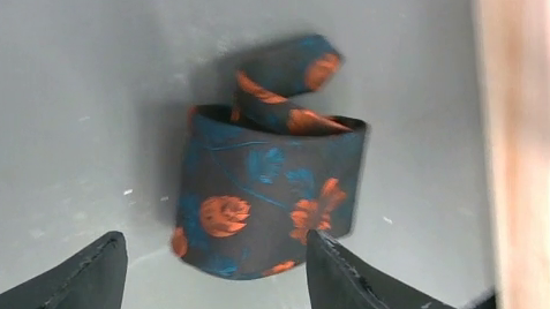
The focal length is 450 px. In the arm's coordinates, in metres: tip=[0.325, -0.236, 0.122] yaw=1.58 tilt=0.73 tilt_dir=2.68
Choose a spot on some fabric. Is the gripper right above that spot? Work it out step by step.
Fabric: at (272, 166)
Where the gripper would land: (142, 178)
Offset right in the image ~ 0.044 m
Offset up in the image ~ 0.015 m
Image right, in the arm's axes = (cos(yaw), sin(yaw)) = (cos(1.58), sin(1.58)) = (-0.009, 1.000)
Image up, in the arm's axes = (-sin(yaw), cos(yaw)) = (-1.000, -0.009)
Move = offset right * image right + offset up * image up = 0.044 * (-0.009, 1.000) + 0.015 * (-1.000, -0.009) = (-0.015, 0.044) m
New position = tip + move = (0.325, -0.236) + (-0.015, 0.044) = (0.310, -0.192) m
Length of the move = sqrt((-0.015)**2 + 0.044**2) = 0.046 m
Lined up (within 0.02 m)? 0.046 >= 0.02, so no
